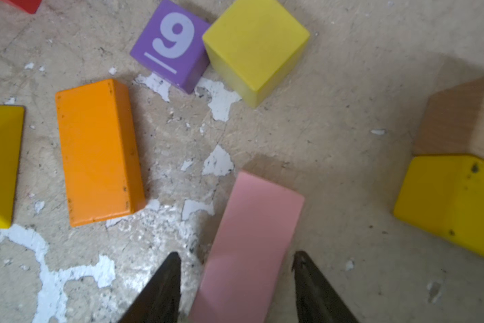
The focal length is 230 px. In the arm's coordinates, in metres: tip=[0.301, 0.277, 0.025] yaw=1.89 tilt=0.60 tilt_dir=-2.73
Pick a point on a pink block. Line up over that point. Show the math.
Pink block: at (231, 304)
Spot straight below the gripper: (233, 266)
Gap right in the image ≈ -0.002 m
Gap up in the image ≈ -0.014 m
Image right, in the arm's axes = (cos(yaw), sin(yaw)) = (cos(1.89), sin(1.89)) = (-0.314, 0.949)
Image up, in the arm's axes = (-sin(yaw), cos(yaw)) = (-0.949, -0.314)
Move = gap right × image right + gap up × image up = -0.002 × (-0.314, 0.949) + (-0.014) × (-0.949, -0.314) = (0.014, 0.002) m
Goal = tip + move = (0.301, 0.277) + (0.014, 0.002) = (0.315, 0.279) m
Length of the move = √(0.014² + 0.002²) = 0.014 m
Lined up before moving (within 0.02 m)? 0.014 < 0.02, so yes
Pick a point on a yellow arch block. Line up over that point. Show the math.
Yellow arch block: at (464, 199)
Spot straight below the gripper: (233, 266)
Gap right in the image ≈ 0.081 m
Gap up in the image ≈ 0.027 m
Image right, in the arm's axes = (cos(yaw), sin(yaw)) = (cos(1.89), sin(1.89)) = (-0.314, 0.949)
Image up, in the arm's axes = (-sin(yaw), cos(yaw)) = (-0.949, -0.314)
Move = gap right × image right + gap up × image up = 0.081 × (-0.314, 0.949) + 0.027 × (-0.949, -0.314) = (-0.051, 0.068) m
Goal = tip + move = (0.301, 0.277) + (-0.051, 0.068) = (0.250, 0.345) m
Length of the move = √((-0.051)² + 0.068²) = 0.085 m
Lined up before moving (within 0.02 m)? 0.085 ≥ 0.02, so no
